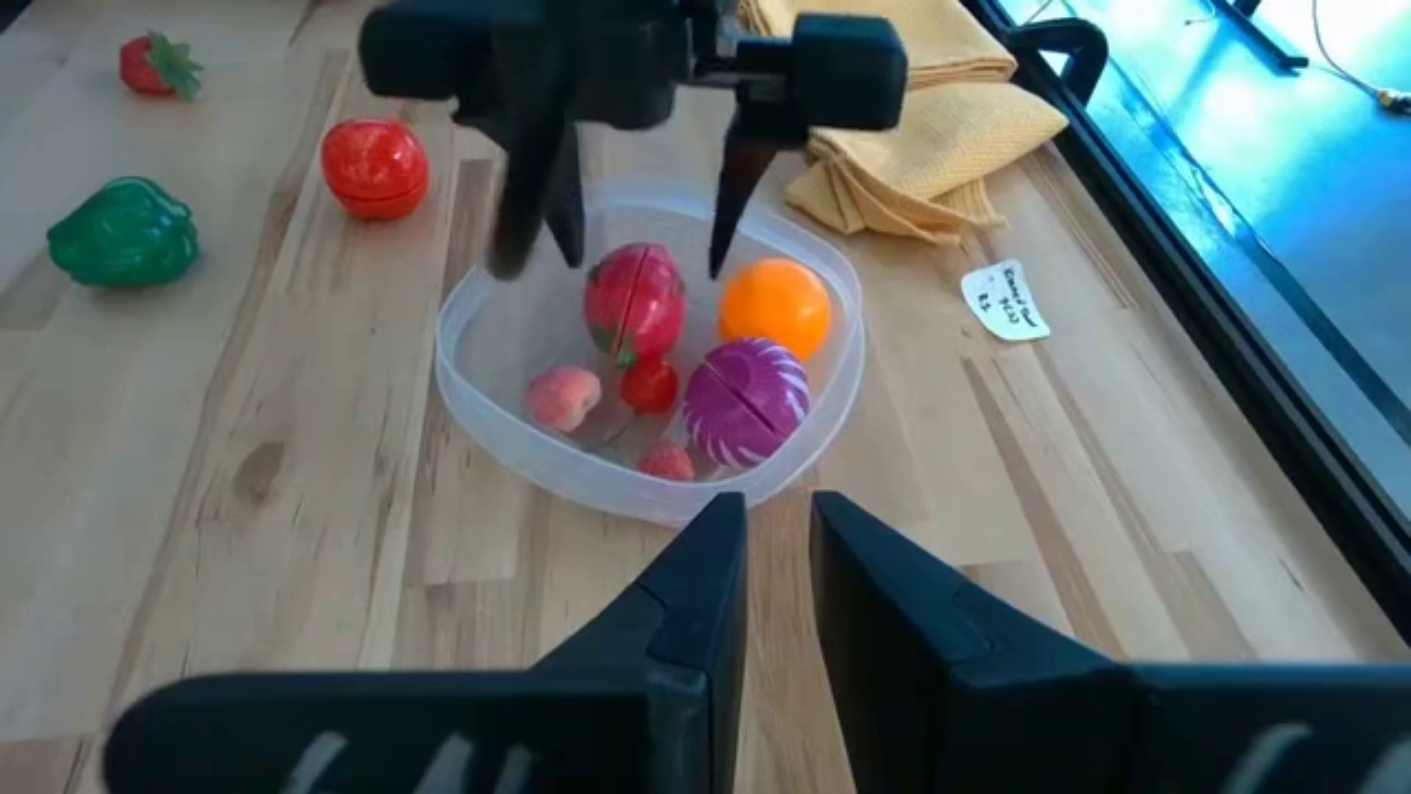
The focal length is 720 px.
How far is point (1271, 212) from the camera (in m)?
2.33
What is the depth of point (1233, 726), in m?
0.04
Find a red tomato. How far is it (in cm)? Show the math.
Location: (649, 387)
Opposite edges: (620, 385), (677, 385)
Apparent size = 677 − 620 = 57 px
True size ≈ 2.6 cm
Depth = focal length × true size ÷ apparent size = 720 × 2.6 ÷ 57 = 32.8 cm
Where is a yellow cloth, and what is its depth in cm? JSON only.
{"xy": [894, 184], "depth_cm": 43.3}
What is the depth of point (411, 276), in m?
0.38
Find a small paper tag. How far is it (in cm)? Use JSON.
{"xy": [997, 294], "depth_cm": 41.2}
